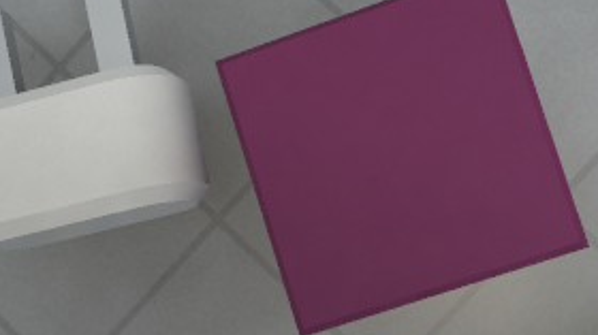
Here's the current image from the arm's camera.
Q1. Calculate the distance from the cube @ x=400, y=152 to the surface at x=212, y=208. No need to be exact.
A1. 6 cm.

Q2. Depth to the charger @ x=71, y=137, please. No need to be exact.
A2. 16 cm.

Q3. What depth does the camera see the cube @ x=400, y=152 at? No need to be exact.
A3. 13 cm.

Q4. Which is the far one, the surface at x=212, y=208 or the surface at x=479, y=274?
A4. The surface at x=212, y=208.

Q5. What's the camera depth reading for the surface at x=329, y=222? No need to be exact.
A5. 13 cm.

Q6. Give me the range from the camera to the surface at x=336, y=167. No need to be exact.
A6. 13 cm.

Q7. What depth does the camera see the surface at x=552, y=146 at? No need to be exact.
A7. 13 cm.

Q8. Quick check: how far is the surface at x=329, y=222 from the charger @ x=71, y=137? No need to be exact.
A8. 5 cm.

